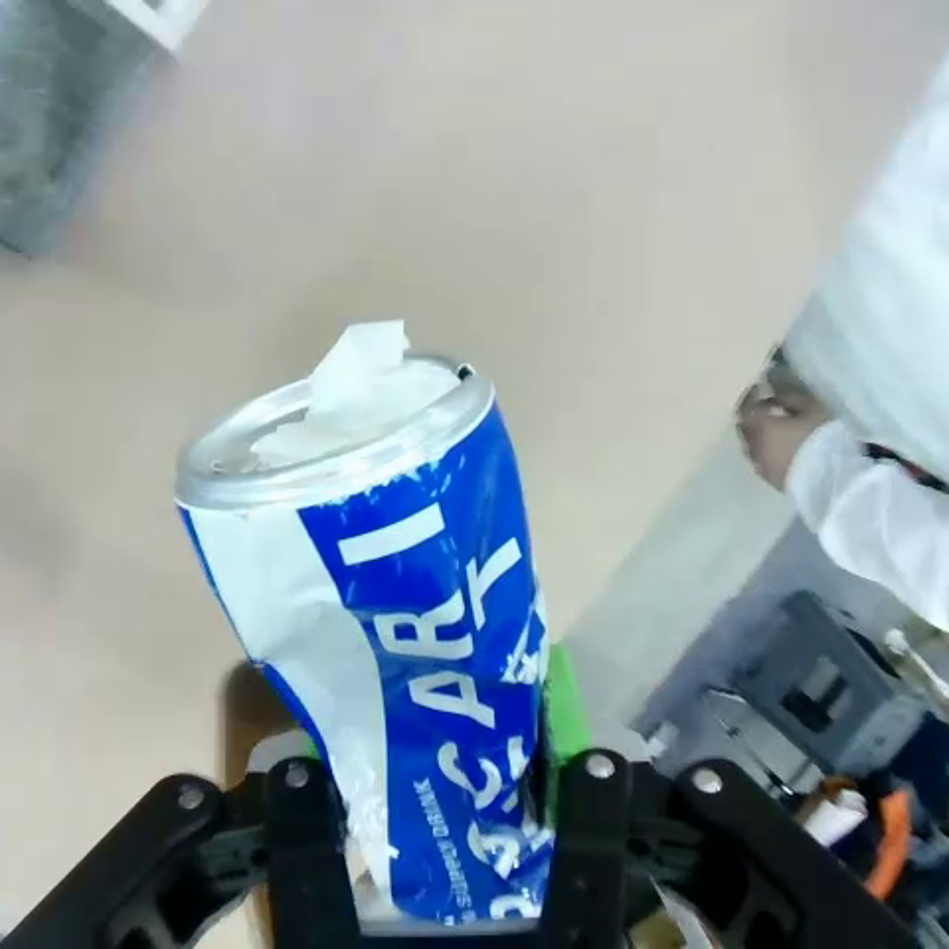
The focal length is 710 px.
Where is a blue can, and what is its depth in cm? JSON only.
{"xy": [370, 572], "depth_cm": 9.6}
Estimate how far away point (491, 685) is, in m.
0.105
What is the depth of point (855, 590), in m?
1.720
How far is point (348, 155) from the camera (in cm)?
25.2
